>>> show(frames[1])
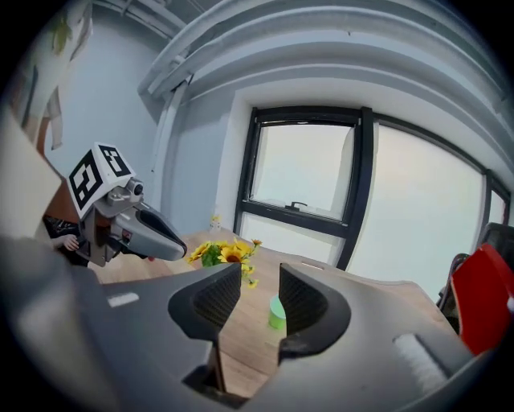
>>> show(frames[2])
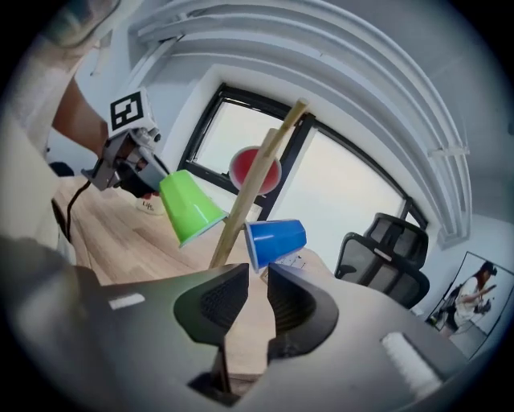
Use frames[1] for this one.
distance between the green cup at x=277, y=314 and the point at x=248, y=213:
92 cm
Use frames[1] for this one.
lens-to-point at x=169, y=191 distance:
121 cm
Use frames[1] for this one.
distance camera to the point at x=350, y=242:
68 cm
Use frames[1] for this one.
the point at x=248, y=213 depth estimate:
112 cm
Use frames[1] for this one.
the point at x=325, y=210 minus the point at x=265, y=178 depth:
-21 cm
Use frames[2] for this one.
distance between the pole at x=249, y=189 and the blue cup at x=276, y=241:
7 cm
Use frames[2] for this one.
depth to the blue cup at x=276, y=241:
14 cm
